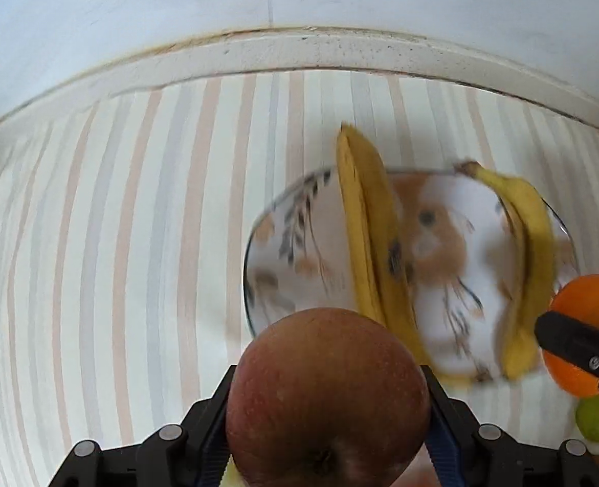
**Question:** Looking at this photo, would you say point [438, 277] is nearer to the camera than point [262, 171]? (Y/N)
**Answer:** Y

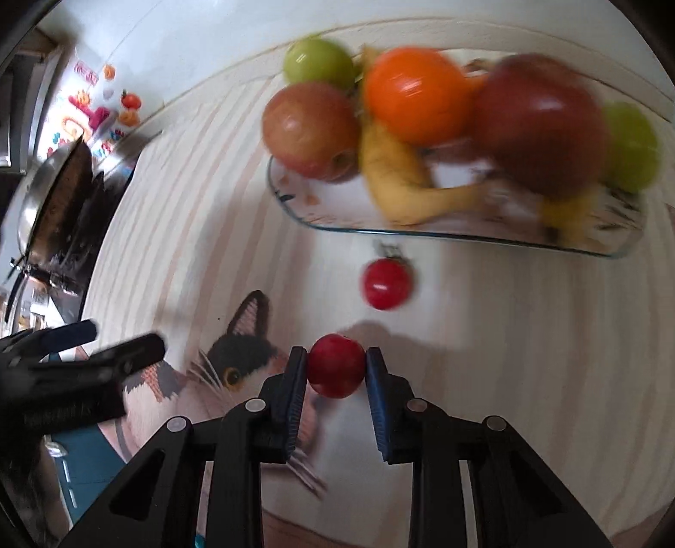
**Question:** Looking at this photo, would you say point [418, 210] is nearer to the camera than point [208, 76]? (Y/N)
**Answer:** Y

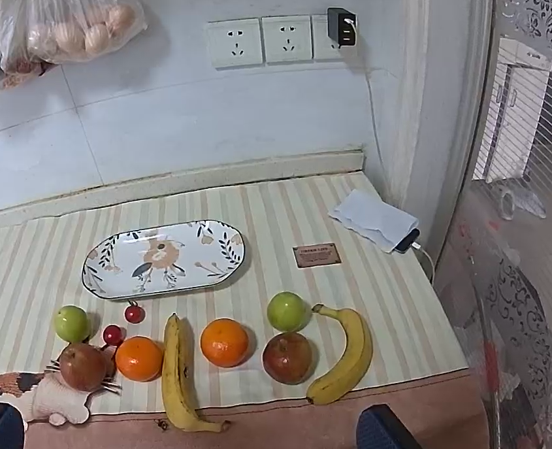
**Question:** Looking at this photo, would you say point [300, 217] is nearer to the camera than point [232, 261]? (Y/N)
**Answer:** N

